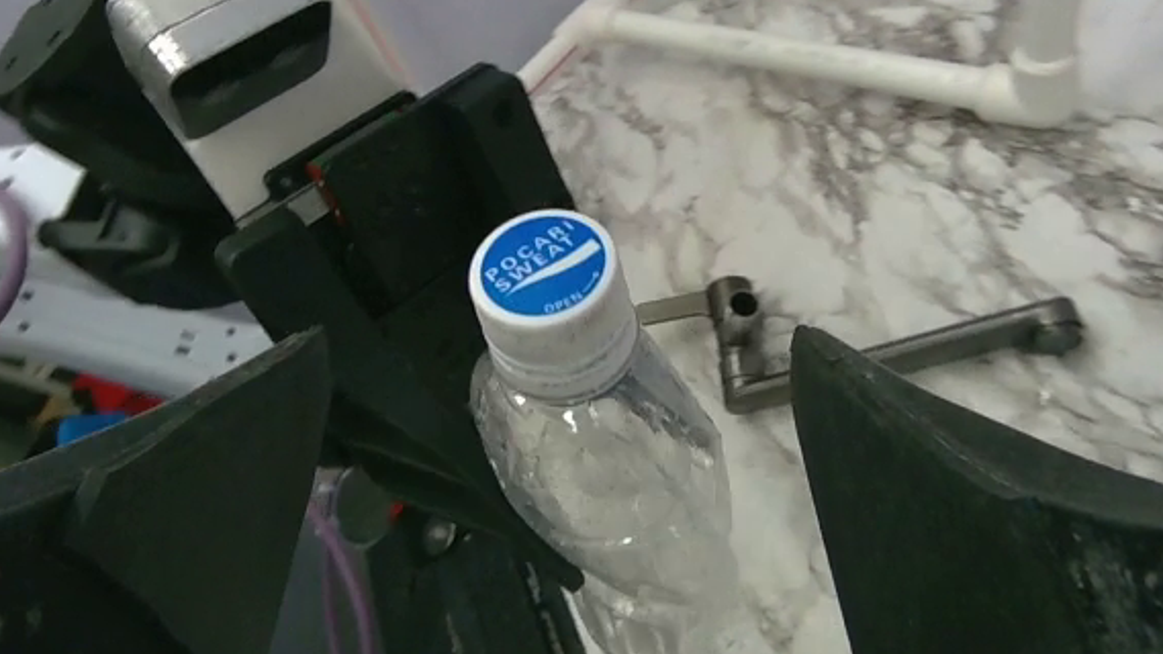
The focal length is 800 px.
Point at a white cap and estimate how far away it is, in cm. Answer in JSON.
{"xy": [556, 315], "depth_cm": 14.6}
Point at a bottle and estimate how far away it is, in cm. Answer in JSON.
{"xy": [603, 448], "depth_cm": 16.9}
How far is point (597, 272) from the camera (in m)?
0.150
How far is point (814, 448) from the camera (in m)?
0.131
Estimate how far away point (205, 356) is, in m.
0.502
